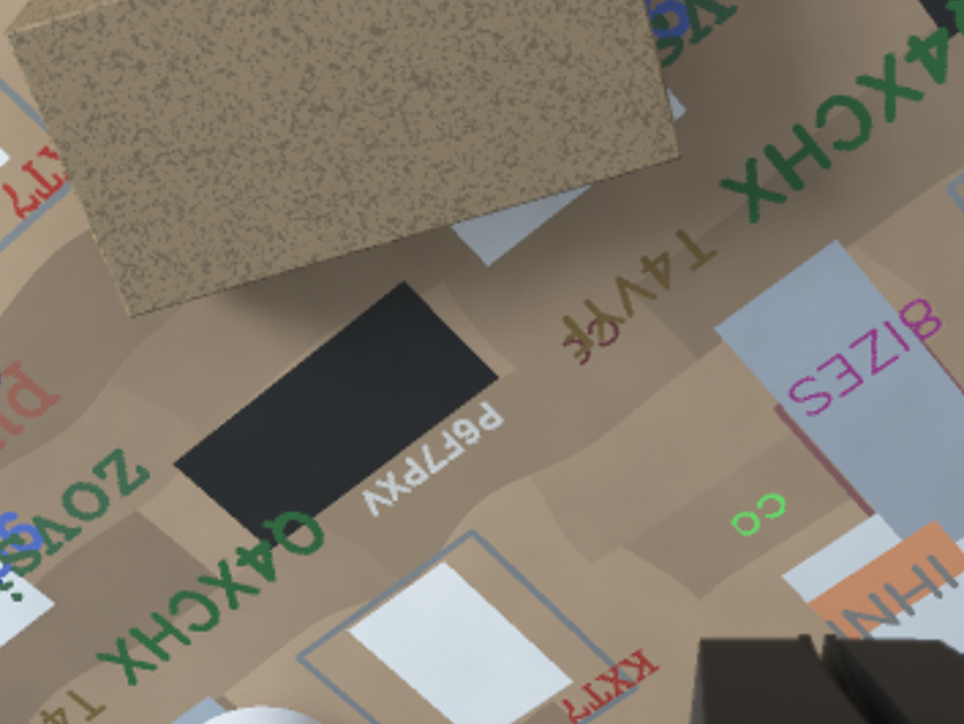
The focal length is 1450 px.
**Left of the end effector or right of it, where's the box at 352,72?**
left

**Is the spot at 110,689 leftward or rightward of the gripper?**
left

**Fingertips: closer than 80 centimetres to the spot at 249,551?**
yes

